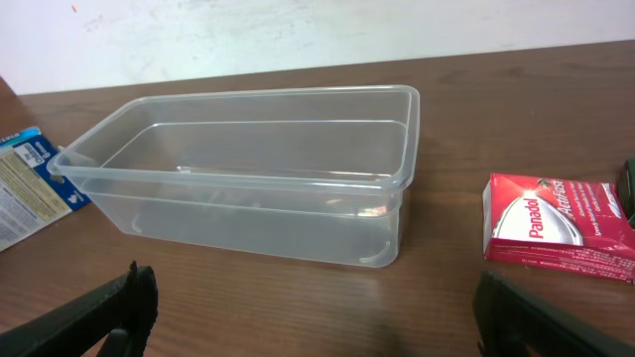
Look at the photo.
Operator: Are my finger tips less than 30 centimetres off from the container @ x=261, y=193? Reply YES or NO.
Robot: YES.
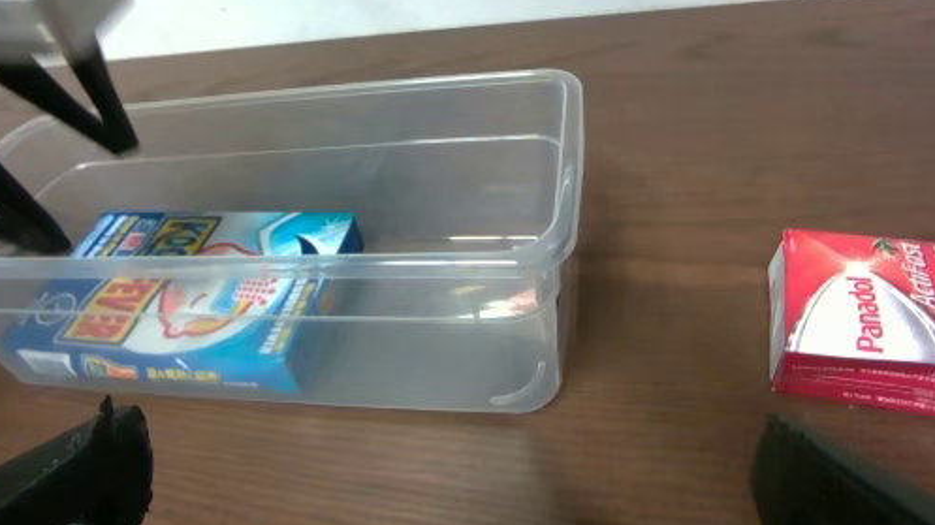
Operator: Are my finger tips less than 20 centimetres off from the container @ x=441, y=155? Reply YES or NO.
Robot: NO.
